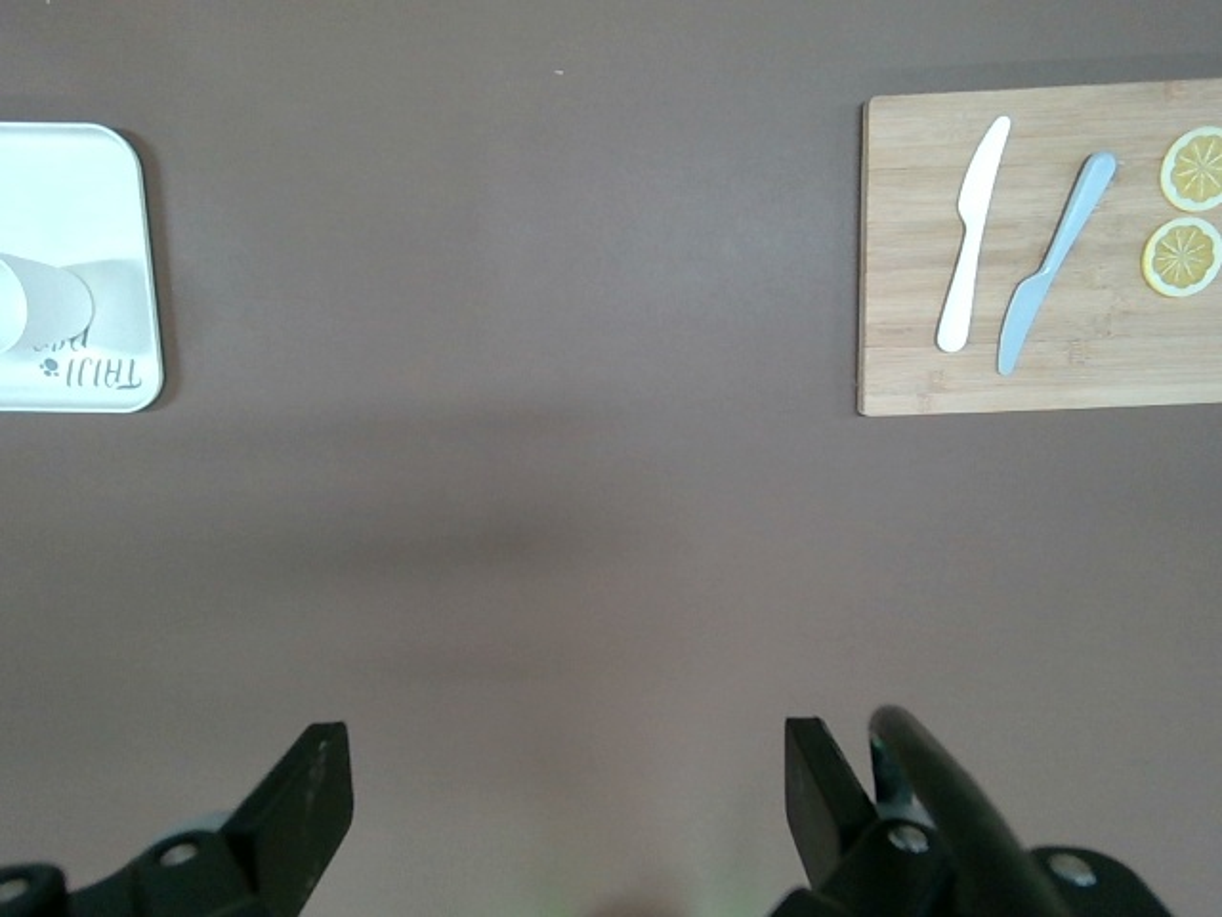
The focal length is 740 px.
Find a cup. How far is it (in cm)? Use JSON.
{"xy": [44, 300], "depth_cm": 53.1}
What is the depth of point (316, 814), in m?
0.13
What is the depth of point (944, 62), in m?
0.55
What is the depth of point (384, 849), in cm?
68.2
